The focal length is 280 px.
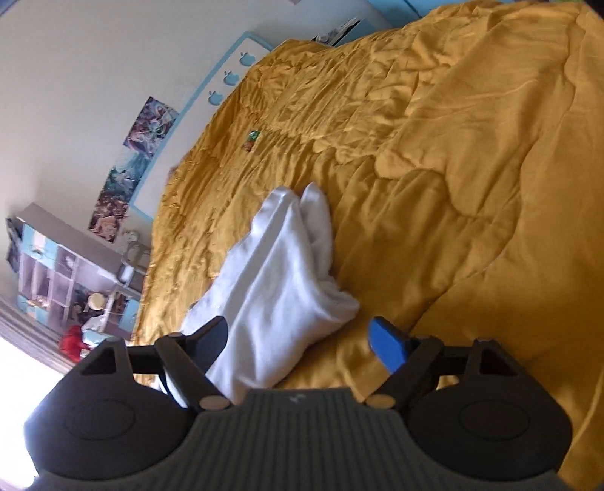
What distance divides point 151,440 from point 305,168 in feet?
1.348

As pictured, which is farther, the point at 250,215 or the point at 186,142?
the point at 186,142

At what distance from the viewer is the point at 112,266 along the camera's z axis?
195.2cm

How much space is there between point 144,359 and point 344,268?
14.7 centimetres

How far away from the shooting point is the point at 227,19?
4.426ft

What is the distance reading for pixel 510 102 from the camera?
0.441 feet

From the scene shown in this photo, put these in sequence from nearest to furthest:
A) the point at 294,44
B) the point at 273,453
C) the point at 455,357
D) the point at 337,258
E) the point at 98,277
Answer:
the point at 273,453 → the point at 455,357 → the point at 337,258 → the point at 294,44 → the point at 98,277

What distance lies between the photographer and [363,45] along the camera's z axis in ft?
1.960

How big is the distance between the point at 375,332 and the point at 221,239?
53.1cm

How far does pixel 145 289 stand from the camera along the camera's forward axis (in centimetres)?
137.3

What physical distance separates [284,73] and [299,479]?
60.53 inches

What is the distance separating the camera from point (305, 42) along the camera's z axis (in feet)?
4.006

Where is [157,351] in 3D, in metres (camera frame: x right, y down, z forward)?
(-0.047, 0.032, 0.081)

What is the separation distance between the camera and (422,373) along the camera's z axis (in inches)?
2.72

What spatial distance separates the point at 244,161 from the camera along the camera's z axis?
1075 mm

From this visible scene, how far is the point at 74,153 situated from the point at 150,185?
2.446 ft

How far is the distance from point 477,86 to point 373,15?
82.14 inches

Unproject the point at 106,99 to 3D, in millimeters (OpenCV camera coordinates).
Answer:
(-1375, -1104, 1435)

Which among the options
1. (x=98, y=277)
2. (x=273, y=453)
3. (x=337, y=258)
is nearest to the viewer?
(x=273, y=453)

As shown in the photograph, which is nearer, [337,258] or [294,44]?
[337,258]

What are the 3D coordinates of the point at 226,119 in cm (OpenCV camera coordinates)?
(-41.2, -76.0, 143.9)

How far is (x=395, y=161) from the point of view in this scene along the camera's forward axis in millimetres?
218

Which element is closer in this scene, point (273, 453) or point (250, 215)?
point (273, 453)
